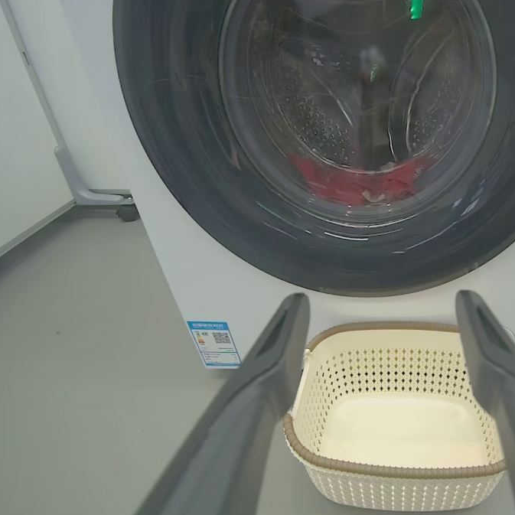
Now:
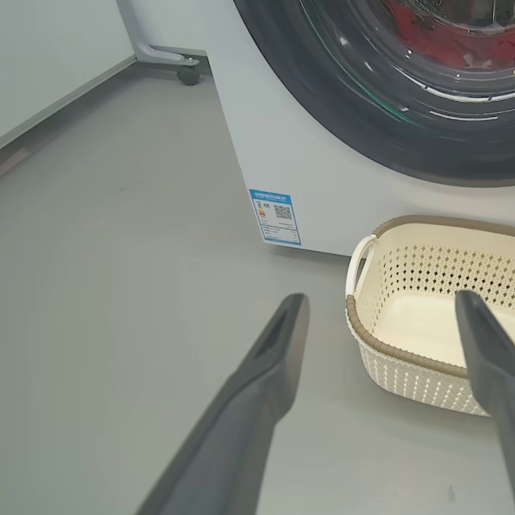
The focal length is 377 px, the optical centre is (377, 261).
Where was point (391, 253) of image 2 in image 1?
[327, 362]
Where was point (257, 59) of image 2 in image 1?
[186, 212]
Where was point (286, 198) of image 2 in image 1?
[223, 325]
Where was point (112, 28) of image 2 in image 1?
[51, 179]
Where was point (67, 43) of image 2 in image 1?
[5, 197]
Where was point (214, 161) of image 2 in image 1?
[155, 292]
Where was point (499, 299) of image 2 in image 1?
[436, 388]
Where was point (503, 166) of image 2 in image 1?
[406, 276]
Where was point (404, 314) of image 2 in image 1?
[348, 418]
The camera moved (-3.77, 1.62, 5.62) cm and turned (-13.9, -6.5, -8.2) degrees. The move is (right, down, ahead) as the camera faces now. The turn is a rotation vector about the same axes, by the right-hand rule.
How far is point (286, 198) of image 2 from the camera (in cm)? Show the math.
In image 1: (223, 325)
Lens distortion: small
With the camera's turn undone = (223, 325) rotated by (13.9, 6.5, 8.2) degrees = (271, 214)
Parallax in y = 214 - 198 = 16 px
Pixels from centre = 214 - 261 = -47 px
Depth = (focal length * move down - pixels from centre * move ahead) / parallax = (377 * 1.62 - (-47) * 5.62) / 16 = (610.74 - (-264.14)) / 16 = 874.88 / 16 = 54.7 cm
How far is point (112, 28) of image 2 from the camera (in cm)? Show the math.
In image 1: (51, 179)
Lens distortion: too large to triangulate
Depth ~ 93.4 cm
